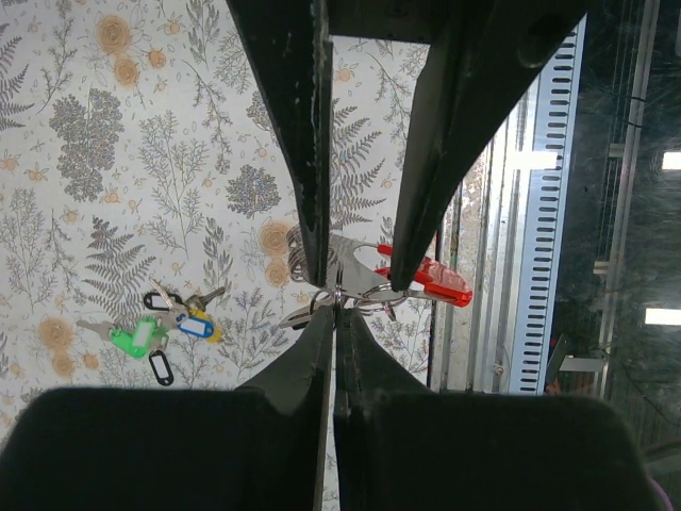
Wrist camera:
Find the depth of the point at (x=249, y=340).
49.6 cm
Which is farther out, the point at (x=62, y=217) or the point at (x=317, y=257)?
the point at (x=62, y=217)
Report the depth value at the point at (x=93, y=121).
47.0 cm
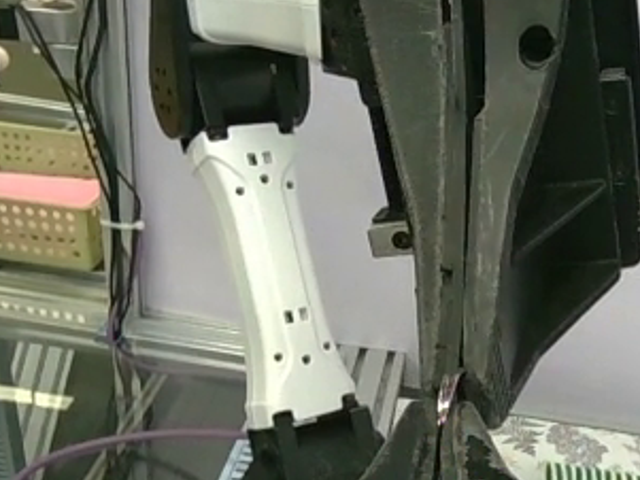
Find the depth of the point at (x=492, y=410).
15.0 cm
Which is farther out, the point at (x=24, y=37) or the point at (x=239, y=196)?
the point at (x=24, y=37)
Report the depth value at the point at (x=313, y=238).
84.3 cm
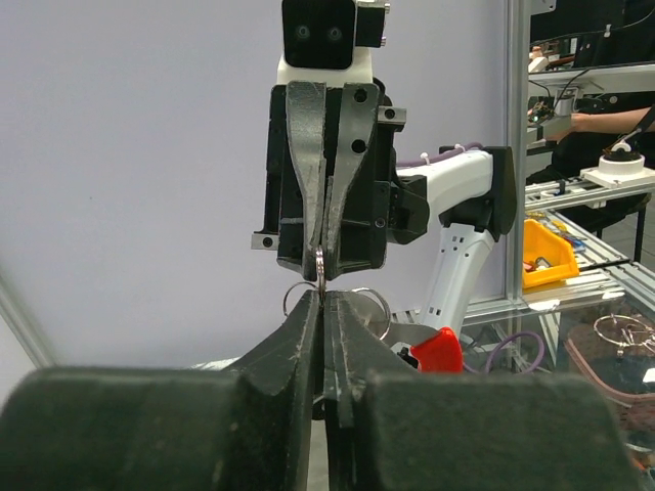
Find the depth of the point at (x=378, y=153).
23.8 cm
Which is farther out, the point at (x=228, y=129) or the point at (x=55, y=454)?
the point at (x=228, y=129)
Report the depth value at the point at (x=149, y=128).
68.3 cm
